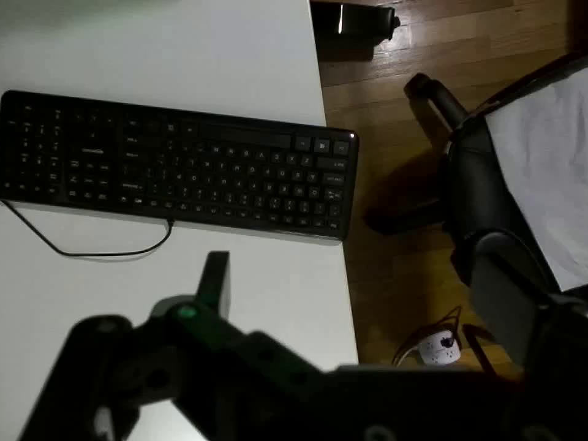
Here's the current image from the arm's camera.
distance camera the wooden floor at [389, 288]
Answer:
1297 mm or so.
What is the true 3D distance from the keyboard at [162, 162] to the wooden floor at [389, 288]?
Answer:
Straight line: 909 mm.
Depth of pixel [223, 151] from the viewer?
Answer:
Its depth is about 540 mm.
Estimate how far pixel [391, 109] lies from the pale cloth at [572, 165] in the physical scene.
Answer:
Best guess: 541 mm.
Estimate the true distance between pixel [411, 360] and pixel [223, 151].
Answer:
I get 995 mm.
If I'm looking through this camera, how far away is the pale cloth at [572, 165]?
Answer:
805 mm.
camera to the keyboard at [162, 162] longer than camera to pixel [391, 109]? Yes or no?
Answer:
no
